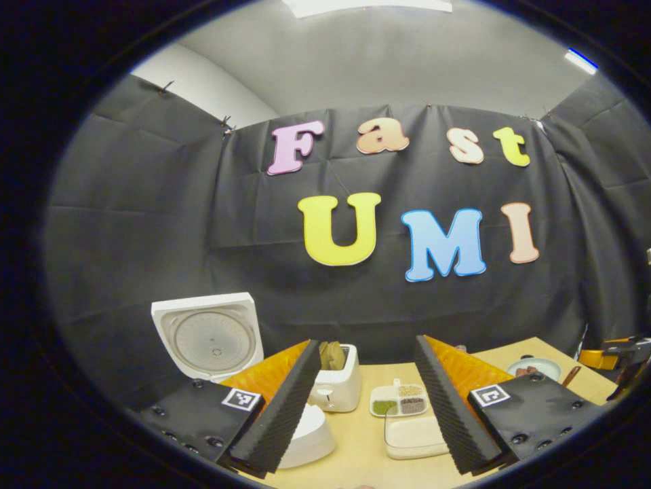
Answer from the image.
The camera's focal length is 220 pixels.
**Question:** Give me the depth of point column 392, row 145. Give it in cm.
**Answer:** 88.6 cm.

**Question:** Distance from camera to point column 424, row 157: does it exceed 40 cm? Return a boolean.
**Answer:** True

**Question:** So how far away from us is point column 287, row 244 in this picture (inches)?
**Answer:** 37.2 in.

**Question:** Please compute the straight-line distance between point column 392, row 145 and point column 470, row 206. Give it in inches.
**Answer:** 19.1 in.

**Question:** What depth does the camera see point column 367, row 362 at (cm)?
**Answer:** 83.1 cm.

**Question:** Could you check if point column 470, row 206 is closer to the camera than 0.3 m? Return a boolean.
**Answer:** False

